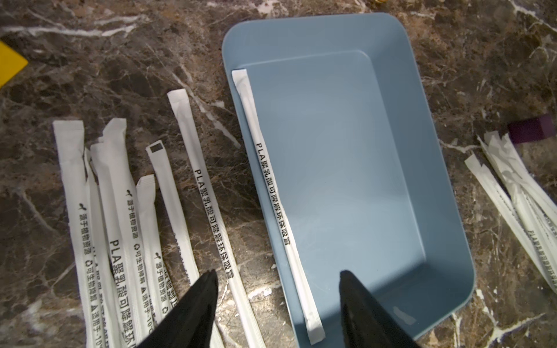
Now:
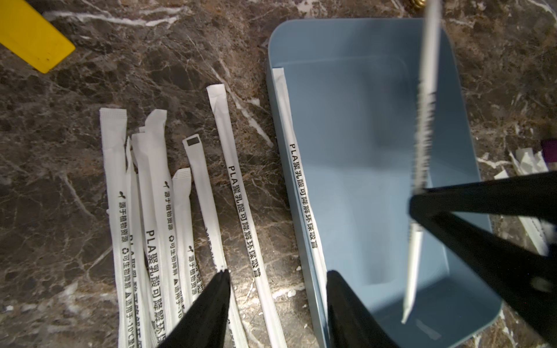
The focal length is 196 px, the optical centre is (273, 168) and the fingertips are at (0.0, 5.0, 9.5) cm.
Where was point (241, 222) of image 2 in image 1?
[211, 224]
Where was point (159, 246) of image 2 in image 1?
[125, 255]
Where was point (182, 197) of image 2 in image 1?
[147, 204]
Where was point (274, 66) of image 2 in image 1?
[235, 68]
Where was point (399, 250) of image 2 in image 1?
[374, 240]
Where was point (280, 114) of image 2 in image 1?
[244, 115]
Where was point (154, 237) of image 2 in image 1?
[118, 247]
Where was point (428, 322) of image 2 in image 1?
[404, 308]
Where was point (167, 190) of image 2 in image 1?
[130, 199]
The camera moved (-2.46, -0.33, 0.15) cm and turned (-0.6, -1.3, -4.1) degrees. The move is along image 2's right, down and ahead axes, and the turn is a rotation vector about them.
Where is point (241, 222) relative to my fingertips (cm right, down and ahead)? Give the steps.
Same point in image 1: (211, 224)
Lens distortion: small
Without the rotation = (211, 224) rotated by (0.6, 1.3, 4.1) degrees = (212, 217)
Parallax in x = 212 - 241 = -29 px
Pixels from centre = 212 - 273 = -61 px
Depth = (focal length × move right - pixels from centre × move ahead) / parallax = (196 × (-2.46) - (-61) × 0.15) / (-29) = (-482.16 - (-9.15)) / (-29) = -473.01 / (-29) = 16.3 cm
Right of the camera ≈ -2.7 cm
Down from the camera ≈ 4.2 cm
From the fingertips = (right, down, depth) - fingertips = (-2.7, 4.2, 16.3) - (0.0, 5.0, 9.5) = (-2.7, -0.8, 6.8) cm
If I closed now, would that point be between the fingertips? no
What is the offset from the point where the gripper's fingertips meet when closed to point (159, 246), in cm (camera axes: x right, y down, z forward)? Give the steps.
Same point in image 1: (125, 255)
Lens distortion: small
Without the rotation = (125, 255) rotated by (0.6, 1.3, 4.1) degrees = (127, 241)
Parallax in x = 127 - 159 = -32 px
Pixels from centre = 127 - 273 = -146 px
Depth = (focal length × move right - pixels from centre × move ahead) / parallax = (196 × (-2.46) - (-146) × 0.15) / (-32) = (-482.16 - (-21.9)) / (-32) = -460.26 / (-32) = 14.4 cm
Right of the camera ≈ -8.4 cm
Down from the camera ≈ 5.4 cm
From the fingertips = (right, down, depth) - fingertips = (-8.4, 5.4, 14.4) - (0.0, 5.0, 9.5) = (-8.4, 0.4, 4.9) cm
If I closed now, would that point be between the fingertips? no
